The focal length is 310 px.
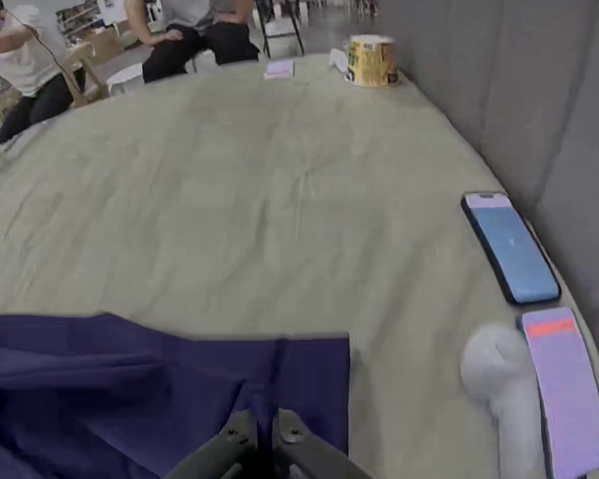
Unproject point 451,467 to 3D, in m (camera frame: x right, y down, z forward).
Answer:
(0.118, 0.161, 0.166)

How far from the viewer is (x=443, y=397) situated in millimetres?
205

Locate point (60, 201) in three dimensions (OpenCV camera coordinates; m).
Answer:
(-0.426, -0.084, 0.439)

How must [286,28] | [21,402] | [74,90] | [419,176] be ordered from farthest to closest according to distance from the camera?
[286,28] > [74,90] > [419,176] > [21,402]

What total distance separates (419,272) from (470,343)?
92mm

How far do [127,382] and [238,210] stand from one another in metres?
0.232

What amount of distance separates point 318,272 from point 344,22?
574.3 cm

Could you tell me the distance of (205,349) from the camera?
241 mm

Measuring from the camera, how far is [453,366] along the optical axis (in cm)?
22.2

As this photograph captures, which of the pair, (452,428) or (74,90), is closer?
(452,428)

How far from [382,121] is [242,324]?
1.419ft

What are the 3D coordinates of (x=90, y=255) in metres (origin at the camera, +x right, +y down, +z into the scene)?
(-0.271, 0.014, 0.337)

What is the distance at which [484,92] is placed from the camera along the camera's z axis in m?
0.384

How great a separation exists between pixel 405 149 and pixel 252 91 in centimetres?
40.1

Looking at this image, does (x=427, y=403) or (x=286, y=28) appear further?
(x=286, y=28)

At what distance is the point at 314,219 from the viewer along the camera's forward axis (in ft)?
1.145

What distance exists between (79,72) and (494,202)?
1669 mm

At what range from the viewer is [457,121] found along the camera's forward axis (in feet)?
1.621

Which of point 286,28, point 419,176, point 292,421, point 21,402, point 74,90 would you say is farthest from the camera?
point 286,28

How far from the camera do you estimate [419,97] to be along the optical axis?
0.605 meters

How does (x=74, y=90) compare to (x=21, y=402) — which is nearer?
(x=21, y=402)

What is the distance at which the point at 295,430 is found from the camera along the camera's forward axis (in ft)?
0.267

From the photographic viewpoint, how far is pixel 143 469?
163mm
